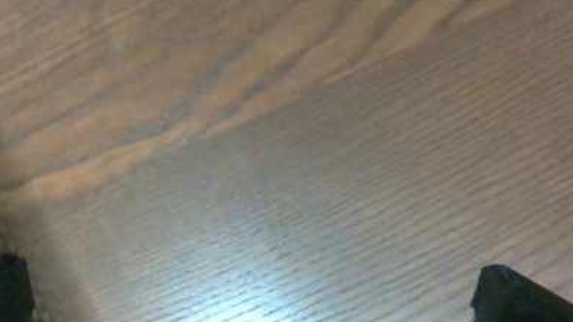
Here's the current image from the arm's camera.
Question: How far from the camera would you say the surface at <348, 57> is (cm)?
Answer: 26.7

Question: How far away from the viewer does the surface at <480, 212> sit (cm)?
Answer: 27.4

Question: Estimate the camera's range to the surface at <506, 66>. (in cm)
Answer: 26.5

Question: Is the surface at <306, 151> less than 40 cm from the camera?
Answer: Yep

Question: The surface at <445, 246> from the surface at <506, 66>, distance (cm)?
Answer: 10.5

Question: In the actual world, the surface at <348, 57> is how far from the surface at <360, 199> (cm)?
Answer: 8.0

Question: What's the distance to the surface at <360, 199> from the camera position (cm)?
Answer: 27.5

